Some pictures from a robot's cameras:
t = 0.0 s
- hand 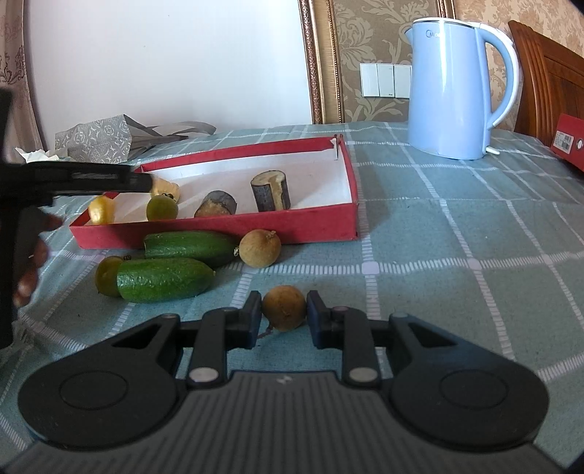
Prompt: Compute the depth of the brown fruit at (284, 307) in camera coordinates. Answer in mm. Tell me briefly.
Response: Estimated at 132 millimetres.

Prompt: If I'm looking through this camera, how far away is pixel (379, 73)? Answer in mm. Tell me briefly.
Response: Depth: 570 millimetres.

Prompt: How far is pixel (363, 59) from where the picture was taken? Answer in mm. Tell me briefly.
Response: Around 560 millimetres.

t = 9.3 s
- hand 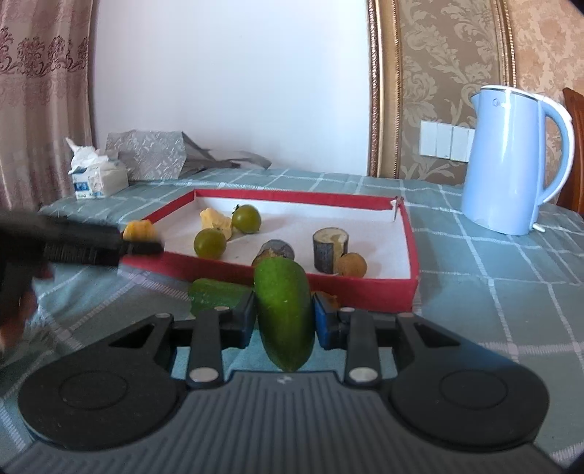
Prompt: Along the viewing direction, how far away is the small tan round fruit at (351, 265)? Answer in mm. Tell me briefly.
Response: 236 millimetres or so.

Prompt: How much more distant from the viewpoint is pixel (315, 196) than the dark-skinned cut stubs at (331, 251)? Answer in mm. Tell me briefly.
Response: by 130 millimetres

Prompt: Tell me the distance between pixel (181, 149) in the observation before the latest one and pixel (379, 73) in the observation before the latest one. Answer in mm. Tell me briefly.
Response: ~518 millimetres

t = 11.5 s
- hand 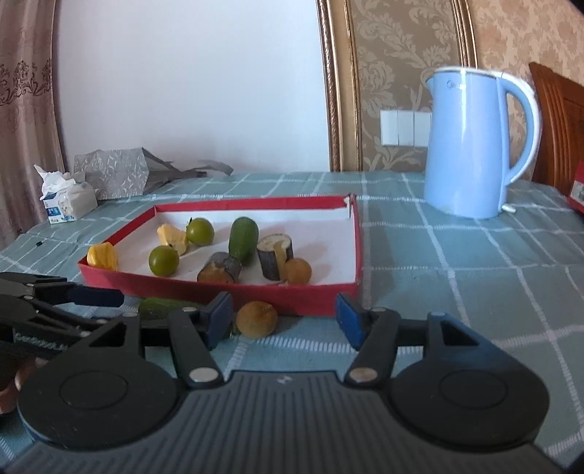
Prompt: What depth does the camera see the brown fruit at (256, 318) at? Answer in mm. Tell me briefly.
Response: Close to 193 millimetres.

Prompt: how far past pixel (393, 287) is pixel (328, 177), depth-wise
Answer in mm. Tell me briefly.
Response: About 349 millimetres.

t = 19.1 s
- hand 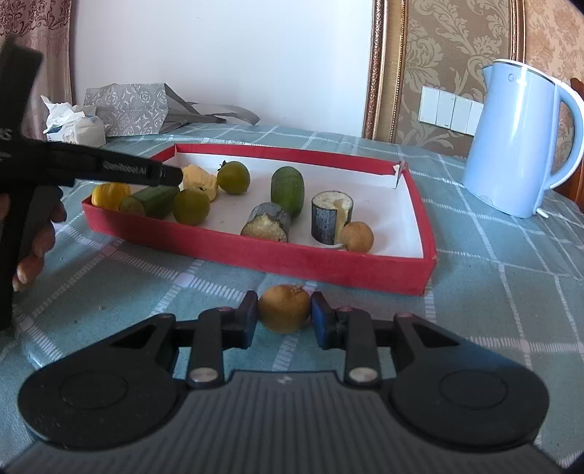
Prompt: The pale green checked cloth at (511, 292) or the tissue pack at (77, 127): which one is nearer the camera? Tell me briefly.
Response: Looks like the pale green checked cloth.

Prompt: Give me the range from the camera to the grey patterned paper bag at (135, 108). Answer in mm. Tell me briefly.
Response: 510 millimetres or so.

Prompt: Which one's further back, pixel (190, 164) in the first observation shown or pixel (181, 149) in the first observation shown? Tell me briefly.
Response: Pixel (181, 149) in the first observation shown is farther.

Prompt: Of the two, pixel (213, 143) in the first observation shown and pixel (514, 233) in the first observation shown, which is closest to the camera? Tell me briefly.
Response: It looks like pixel (514, 233) in the first observation shown is nearer.

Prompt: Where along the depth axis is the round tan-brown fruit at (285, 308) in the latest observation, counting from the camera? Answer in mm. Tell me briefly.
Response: The camera is 125 millimetres from the round tan-brown fruit at (285, 308) in the latest observation.

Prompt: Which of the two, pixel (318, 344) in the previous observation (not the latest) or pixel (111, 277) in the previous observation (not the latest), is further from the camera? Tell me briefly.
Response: Pixel (111, 277) in the previous observation (not the latest), I'd say.

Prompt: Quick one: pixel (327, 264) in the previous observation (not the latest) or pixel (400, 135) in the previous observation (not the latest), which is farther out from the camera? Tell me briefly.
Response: Pixel (400, 135) in the previous observation (not the latest), I'd say.

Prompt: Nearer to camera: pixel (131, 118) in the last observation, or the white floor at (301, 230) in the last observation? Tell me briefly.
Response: The white floor at (301, 230) in the last observation is closer.

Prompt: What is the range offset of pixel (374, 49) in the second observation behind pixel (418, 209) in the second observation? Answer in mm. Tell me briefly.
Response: Something like 119 millimetres.

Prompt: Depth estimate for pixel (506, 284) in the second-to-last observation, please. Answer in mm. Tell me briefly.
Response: Roughly 206 millimetres from the viewpoint.

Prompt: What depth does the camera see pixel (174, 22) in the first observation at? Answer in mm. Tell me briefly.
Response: Roughly 617 millimetres from the viewpoint.

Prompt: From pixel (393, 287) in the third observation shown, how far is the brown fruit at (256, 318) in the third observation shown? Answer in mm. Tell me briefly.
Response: roughly 132 millimetres

